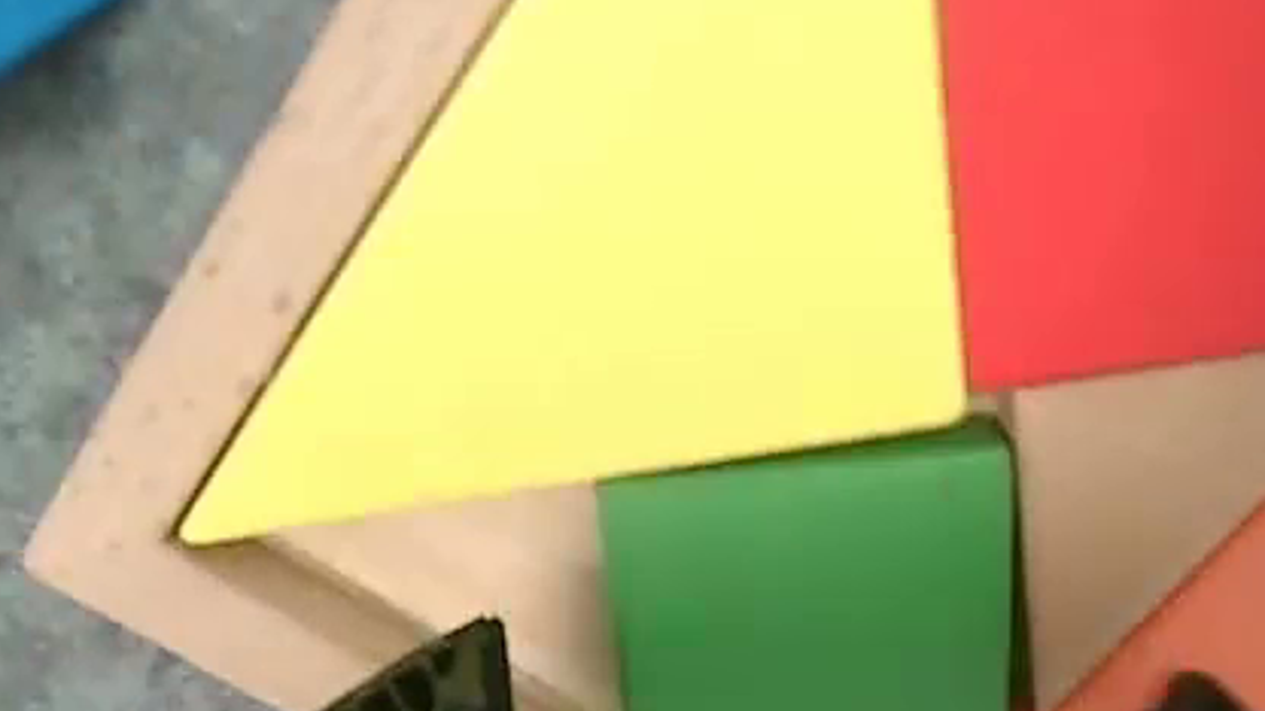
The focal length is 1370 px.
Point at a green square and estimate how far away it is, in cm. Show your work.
Location: (813, 603)
Opposite edges: (621, 643), (1013, 594)
Apparent size = √((1013 − 621)² + (643 − 594)²) = 395 px
Physical size ≈ 4.0 cm
Distance from the camera = focal length × physical size ÷ apparent size = 1370 × 4.0 ÷ 395 = 13.9 cm
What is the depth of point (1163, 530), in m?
0.139
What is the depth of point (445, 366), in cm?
13.2
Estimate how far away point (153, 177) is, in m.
0.134
